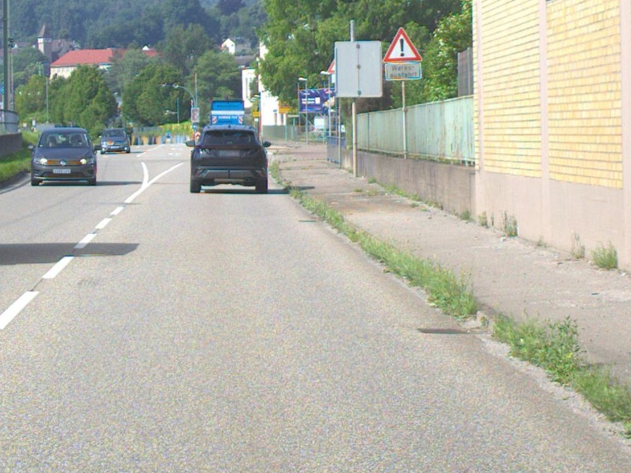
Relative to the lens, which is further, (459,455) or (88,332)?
(88,332)

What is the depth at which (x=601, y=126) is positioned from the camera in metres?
24.1

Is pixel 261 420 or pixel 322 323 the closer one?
pixel 261 420

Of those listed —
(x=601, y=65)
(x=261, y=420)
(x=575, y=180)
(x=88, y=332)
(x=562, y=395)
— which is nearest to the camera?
(x=261, y=420)

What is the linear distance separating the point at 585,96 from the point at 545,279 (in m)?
4.27

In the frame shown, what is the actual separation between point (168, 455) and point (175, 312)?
8.18 metres

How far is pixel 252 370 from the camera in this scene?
14423 millimetres

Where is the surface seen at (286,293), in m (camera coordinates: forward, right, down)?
(21.04, -0.27, 0.52)

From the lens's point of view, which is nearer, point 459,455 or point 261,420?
point 459,455

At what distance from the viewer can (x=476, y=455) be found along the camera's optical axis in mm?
10837

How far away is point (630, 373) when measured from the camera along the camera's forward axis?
12.9 metres

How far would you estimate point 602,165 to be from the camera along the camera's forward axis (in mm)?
24168

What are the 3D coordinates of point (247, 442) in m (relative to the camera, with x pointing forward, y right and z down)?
(11.25, -0.34, 1.00)

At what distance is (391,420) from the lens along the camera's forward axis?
12072 millimetres

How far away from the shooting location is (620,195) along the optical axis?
75.7 feet

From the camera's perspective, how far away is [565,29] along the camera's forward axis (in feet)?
87.1

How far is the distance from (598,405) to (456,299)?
6.95m

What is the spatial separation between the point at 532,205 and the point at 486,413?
17412 mm

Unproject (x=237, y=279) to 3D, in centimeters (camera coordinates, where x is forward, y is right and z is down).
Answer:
(2296, -79, 43)

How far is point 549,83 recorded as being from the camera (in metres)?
28.0

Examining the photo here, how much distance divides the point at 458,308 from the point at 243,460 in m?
8.86

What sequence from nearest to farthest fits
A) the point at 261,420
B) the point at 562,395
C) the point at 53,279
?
1. the point at 261,420
2. the point at 562,395
3. the point at 53,279

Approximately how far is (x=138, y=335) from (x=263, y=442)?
5579mm
